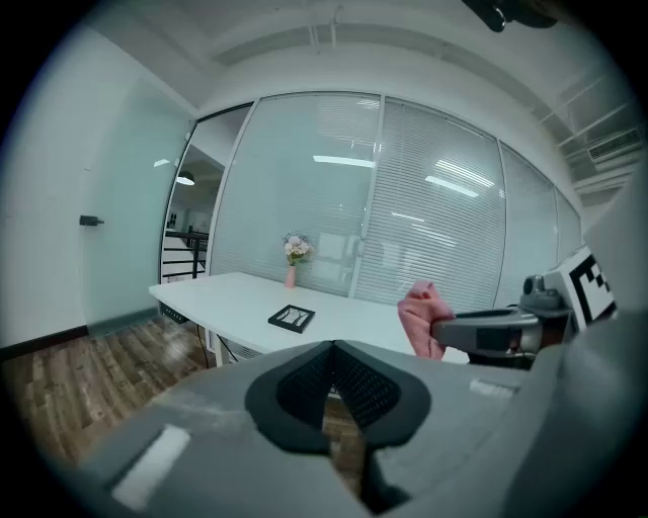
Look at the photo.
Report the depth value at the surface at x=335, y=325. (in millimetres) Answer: The surface at x=335, y=325 sits 503 millimetres from the camera.
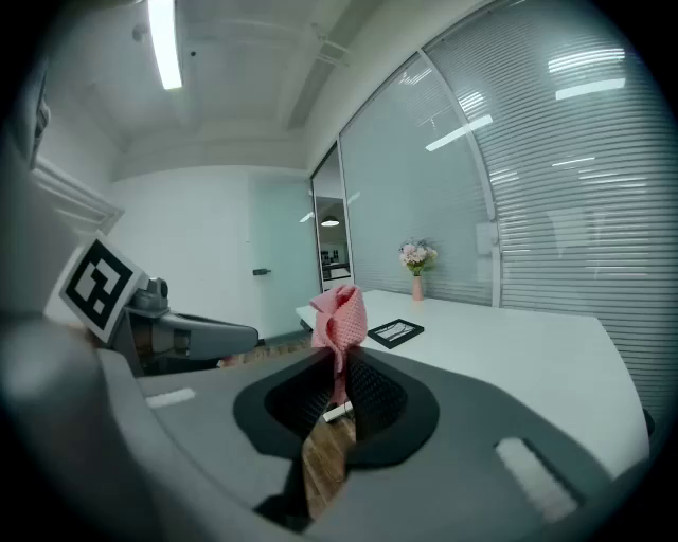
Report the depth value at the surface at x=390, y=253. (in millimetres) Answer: The surface at x=390, y=253 sits 1051 millimetres from the camera.
